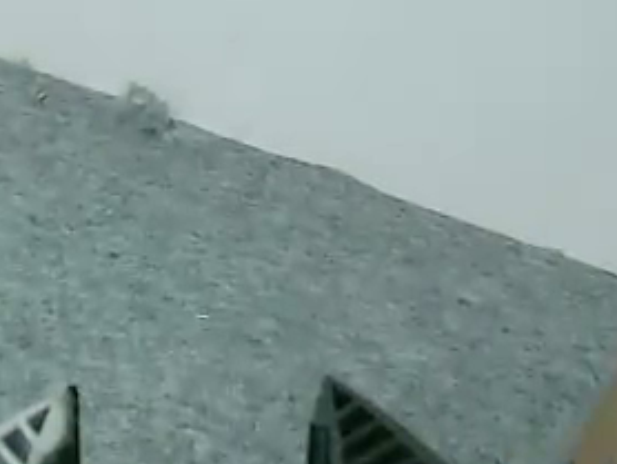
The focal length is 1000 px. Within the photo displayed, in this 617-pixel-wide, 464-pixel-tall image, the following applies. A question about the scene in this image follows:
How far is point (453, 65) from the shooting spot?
1.605 feet

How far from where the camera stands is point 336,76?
1.676 ft

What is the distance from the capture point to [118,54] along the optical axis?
0.543 meters

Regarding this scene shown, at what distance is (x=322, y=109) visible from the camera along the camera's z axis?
525 mm

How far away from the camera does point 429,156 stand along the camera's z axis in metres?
0.523

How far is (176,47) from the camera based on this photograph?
1.733 ft

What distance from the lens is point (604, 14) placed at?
45.4 centimetres
